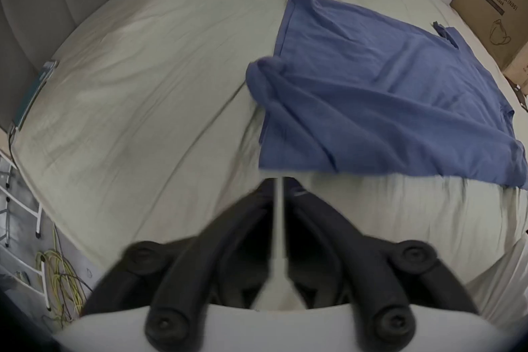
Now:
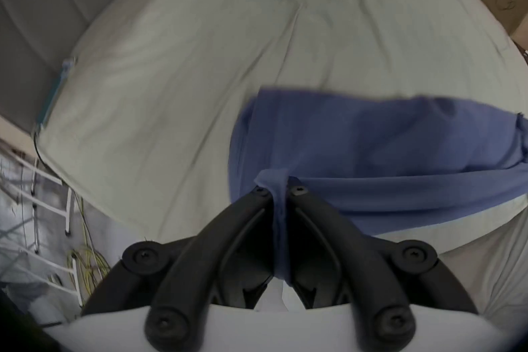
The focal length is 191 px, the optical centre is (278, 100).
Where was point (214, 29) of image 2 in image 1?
[198, 49]
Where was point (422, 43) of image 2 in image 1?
[417, 78]
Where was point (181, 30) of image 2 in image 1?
[164, 45]
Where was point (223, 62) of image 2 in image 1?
[202, 87]
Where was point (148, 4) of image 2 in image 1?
[136, 12]
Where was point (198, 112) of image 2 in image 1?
[169, 141]
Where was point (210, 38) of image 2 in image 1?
[192, 58]
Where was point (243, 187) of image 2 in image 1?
hidden
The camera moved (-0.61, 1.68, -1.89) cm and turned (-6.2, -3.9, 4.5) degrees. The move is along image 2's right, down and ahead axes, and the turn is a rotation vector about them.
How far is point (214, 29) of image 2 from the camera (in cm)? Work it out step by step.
In image 1: (198, 49)
Lens distortion: too large to triangulate
Estimated depth ≈ 25.8 cm
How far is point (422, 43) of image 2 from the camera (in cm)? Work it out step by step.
In image 1: (417, 78)
Lens distortion: too large to triangulate
Estimated depth ≈ 25.4 cm
